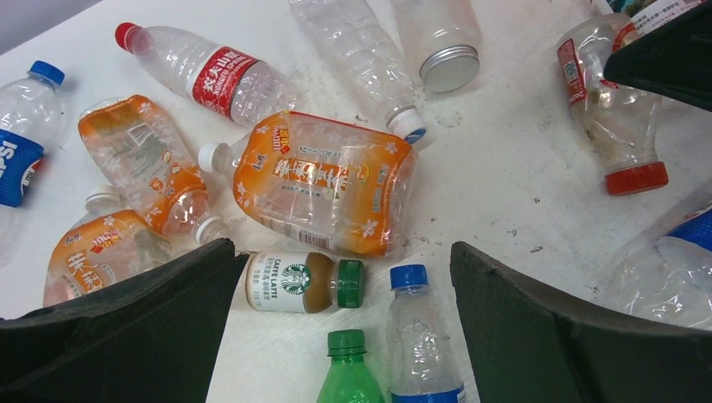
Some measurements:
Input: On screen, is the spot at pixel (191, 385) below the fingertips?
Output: Yes.
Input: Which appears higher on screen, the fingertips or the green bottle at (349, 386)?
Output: The fingertips are higher in the image.
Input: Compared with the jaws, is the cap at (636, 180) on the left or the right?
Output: Right for the cap at (636, 180).
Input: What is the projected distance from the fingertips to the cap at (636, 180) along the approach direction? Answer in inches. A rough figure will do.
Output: About 5 inches, forward only.
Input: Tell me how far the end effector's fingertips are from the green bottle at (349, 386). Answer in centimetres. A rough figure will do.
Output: Approximately 17 centimetres.
